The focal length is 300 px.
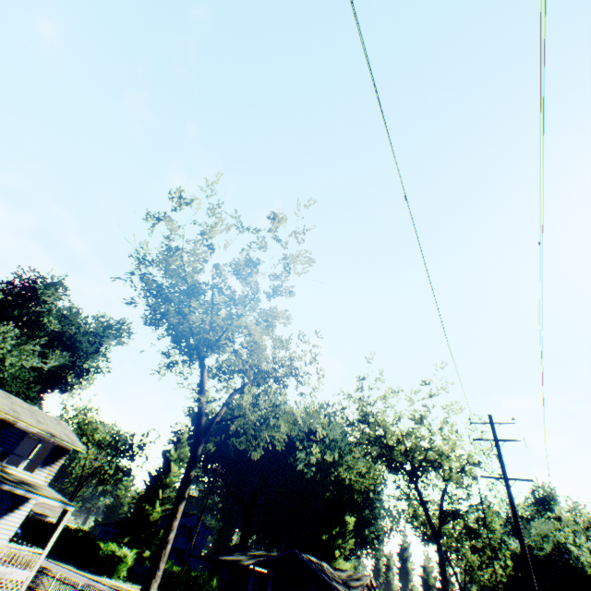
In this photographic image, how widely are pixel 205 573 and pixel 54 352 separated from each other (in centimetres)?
3037

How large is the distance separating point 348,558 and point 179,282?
69.8 m

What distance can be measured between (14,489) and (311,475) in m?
45.8

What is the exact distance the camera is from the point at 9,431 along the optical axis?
21453 millimetres

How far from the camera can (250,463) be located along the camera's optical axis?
57.6 metres

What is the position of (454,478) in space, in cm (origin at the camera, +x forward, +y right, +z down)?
(3216, 1733, 1995)

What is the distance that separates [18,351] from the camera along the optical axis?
31.0m

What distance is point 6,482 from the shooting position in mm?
17188

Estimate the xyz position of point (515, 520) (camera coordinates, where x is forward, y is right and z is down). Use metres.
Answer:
(12.43, 9.26, 9.46)

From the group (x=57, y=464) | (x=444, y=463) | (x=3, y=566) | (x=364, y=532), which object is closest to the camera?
(x=3, y=566)

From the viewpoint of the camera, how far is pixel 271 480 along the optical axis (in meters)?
57.0

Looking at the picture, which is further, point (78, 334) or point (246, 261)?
point (78, 334)

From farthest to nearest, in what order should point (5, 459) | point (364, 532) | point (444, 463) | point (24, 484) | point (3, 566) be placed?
point (364, 532) → point (444, 463) → point (5, 459) → point (24, 484) → point (3, 566)

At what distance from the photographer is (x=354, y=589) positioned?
107ft

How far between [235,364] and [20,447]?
970 inches

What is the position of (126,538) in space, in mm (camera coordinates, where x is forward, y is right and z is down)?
(38469, -21939, 31677)

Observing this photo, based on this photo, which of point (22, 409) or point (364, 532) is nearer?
point (22, 409)

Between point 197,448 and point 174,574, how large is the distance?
26.0m

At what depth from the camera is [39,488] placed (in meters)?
19.8

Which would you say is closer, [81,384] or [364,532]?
[81,384]

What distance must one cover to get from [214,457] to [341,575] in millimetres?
36004

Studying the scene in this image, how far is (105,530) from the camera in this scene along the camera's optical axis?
61938 millimetres

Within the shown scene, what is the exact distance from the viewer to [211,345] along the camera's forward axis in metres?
18.7
